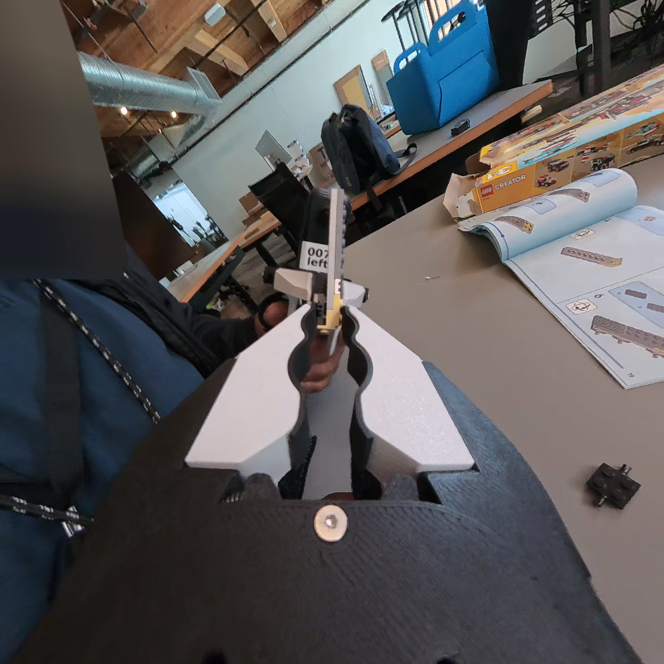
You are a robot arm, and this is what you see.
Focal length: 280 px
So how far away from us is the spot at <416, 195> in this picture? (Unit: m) 1.09
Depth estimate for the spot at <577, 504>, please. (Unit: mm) 154
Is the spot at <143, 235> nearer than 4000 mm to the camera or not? Yes
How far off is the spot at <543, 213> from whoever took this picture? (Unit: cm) 30
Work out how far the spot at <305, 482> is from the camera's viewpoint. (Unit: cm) 25
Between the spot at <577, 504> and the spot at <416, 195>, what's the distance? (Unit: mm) 1149
